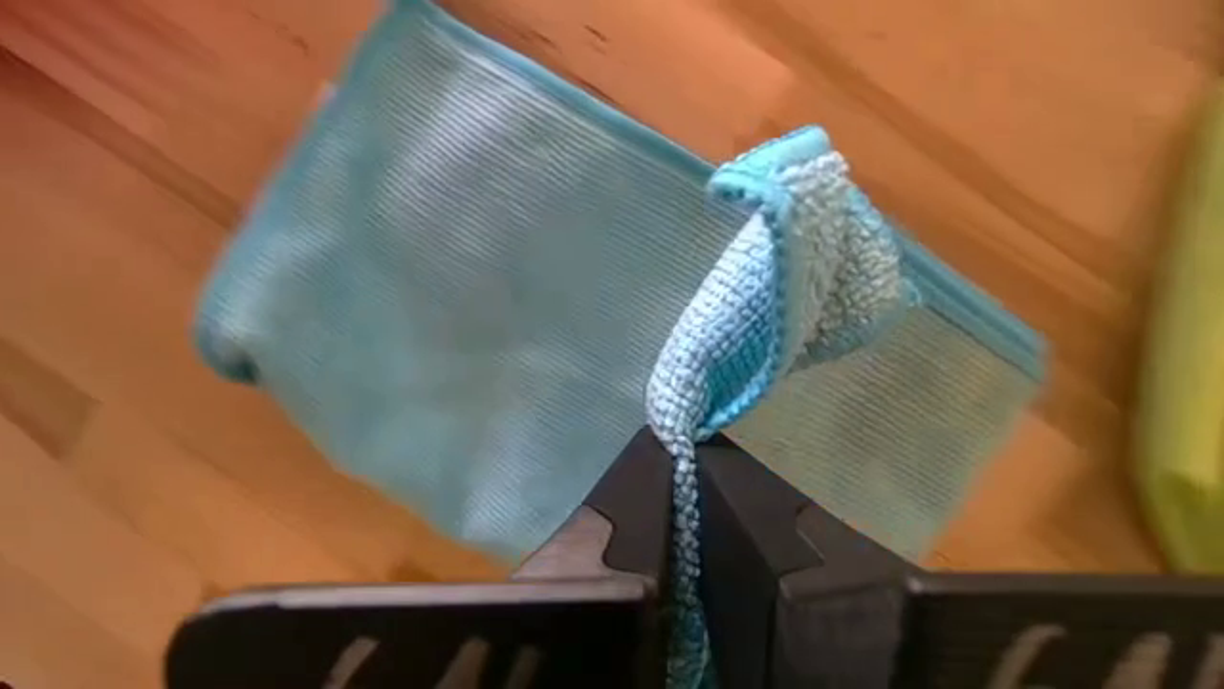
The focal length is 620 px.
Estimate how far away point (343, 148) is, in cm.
20.3
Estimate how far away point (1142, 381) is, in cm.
18.5
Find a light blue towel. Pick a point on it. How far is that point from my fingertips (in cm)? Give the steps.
Where the fingertips would meet: at (681, 453), depth ≈ 10.9 cm
Light blue towel: at (486, 261), depth ≈ 20.4 cm
Forward = object depth - fingertip depth = 20.4 - 10.9 = 9.5 cm
Right of the fingertips ≈ -5.5 cm
Down from the fingertips ≈ -4.7 cm
Distance = √(forward² + right² + down²) = √(9.5² + (-5.5)² + (-4.7)²) = 11.9 cm
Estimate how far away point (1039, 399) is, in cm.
19.0
